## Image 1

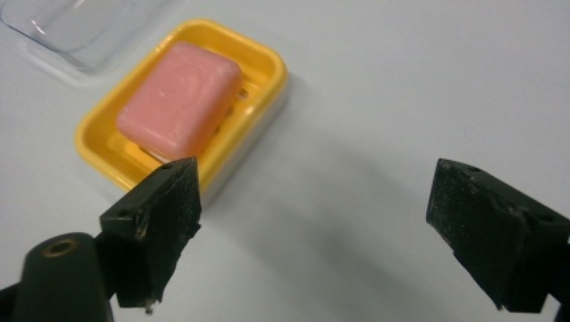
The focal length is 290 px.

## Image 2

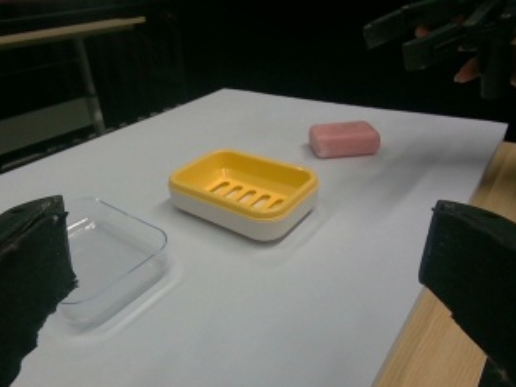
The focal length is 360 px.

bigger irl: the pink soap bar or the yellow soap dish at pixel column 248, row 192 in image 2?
The yellow soap dish.

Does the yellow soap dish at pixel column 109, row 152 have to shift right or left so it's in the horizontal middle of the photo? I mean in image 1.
Right.

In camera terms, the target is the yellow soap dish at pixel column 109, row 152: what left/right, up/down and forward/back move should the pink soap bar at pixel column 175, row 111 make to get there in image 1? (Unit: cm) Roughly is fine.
Left 5 cm, then down 2 cm, then forward 2 cm.

